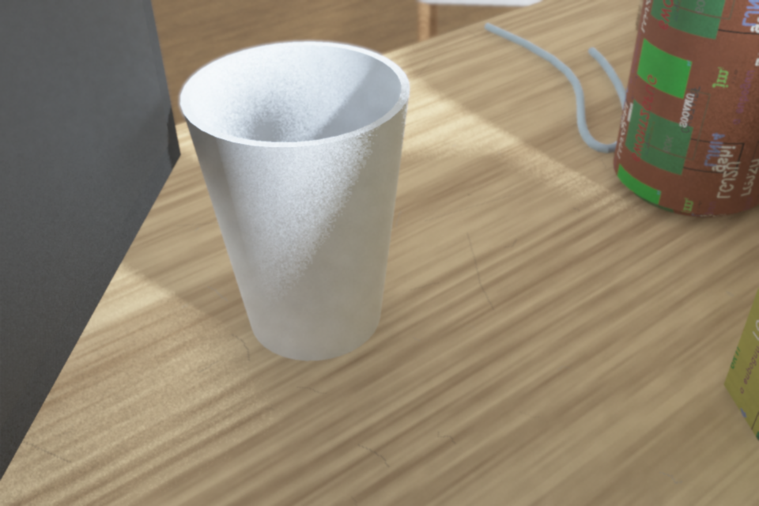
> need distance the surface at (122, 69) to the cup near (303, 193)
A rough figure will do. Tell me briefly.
That's roughly 0.07 meters.
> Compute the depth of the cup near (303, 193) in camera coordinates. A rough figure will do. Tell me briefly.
About 0.27 meters from the camera.
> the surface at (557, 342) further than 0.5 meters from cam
no
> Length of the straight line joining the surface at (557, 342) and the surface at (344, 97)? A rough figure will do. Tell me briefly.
Just about 0.14 meters.
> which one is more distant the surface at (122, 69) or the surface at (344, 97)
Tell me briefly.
That would be the surface at (344, 97).
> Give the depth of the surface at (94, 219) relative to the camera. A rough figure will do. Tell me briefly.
Estimated at 0.23 meters.
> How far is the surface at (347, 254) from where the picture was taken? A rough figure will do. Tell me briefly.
Somewhere near 0.30 meters.
